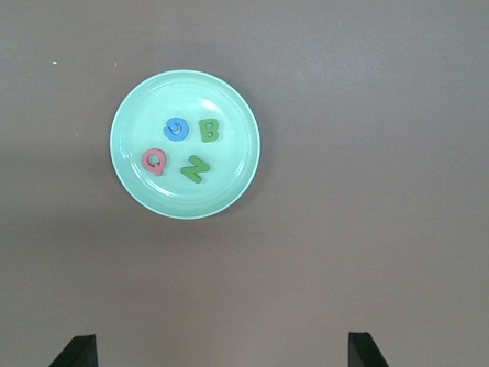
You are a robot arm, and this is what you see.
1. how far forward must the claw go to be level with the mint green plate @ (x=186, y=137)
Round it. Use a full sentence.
Counting only the direction the gripper points, the mint green plate @ (x=186, y=137) is ahead of the jaw tips by 43 centimetres.
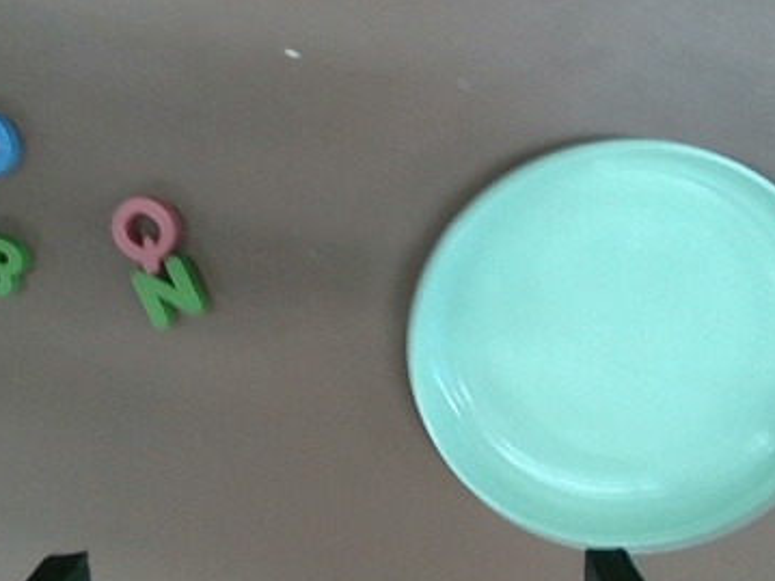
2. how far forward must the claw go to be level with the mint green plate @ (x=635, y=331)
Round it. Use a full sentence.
Counting only the direction the gripper points, the mint green plate @ (x=635, y=331) is ahead of the jaw tips by 23 centimetres.
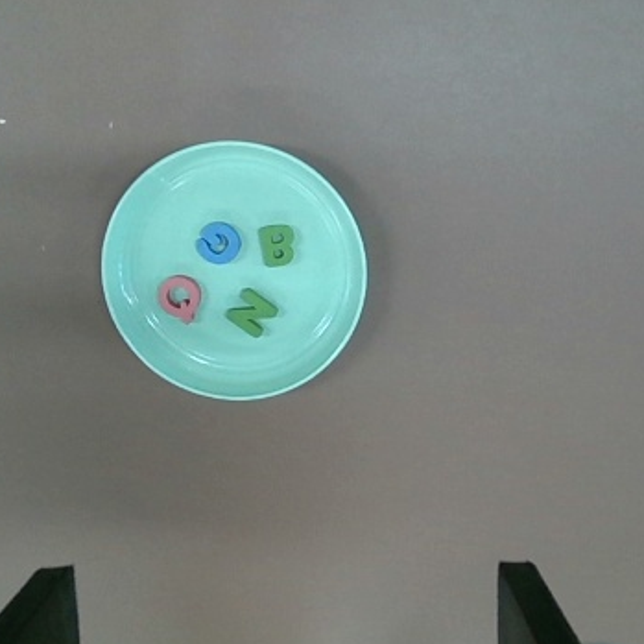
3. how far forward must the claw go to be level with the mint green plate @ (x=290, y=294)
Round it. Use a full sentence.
Counting only the direction the gripper points, the mint green plate @ (x=290, y=294) is ahead of the jaw tips by 40 centimetres.
